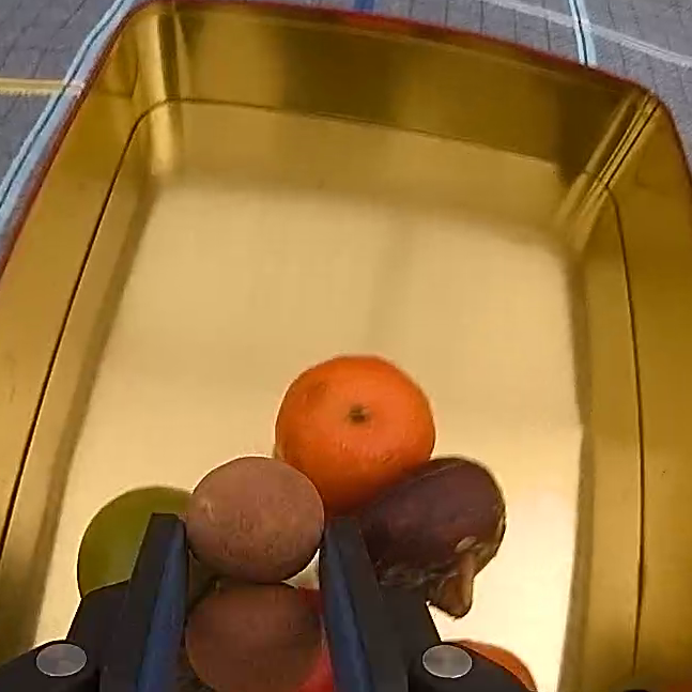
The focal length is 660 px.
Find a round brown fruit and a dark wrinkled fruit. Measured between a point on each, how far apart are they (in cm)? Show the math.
Round brown fruit: at (256, 519), depth ≈ 11.2 cm
Dark wrinkled fruit: at (434, 527), depth ≈ 12.6 cm
Offset across the image ≈ 3.7 cm
Depth offset = 12.6 - 11.2 = 1.4 cm
Distance = sqrt(offset across the image^2 + depth offset^2) = sqrt(3.7^2 + 1.4^2) = 4.0 cm
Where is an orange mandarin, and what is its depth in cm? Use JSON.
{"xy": [352, 427], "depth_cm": 14.5}
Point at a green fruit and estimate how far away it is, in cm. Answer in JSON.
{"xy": [118, 537], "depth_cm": 13.1}
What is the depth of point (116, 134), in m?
0.19
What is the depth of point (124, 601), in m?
0.09
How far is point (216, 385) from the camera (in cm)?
18.2
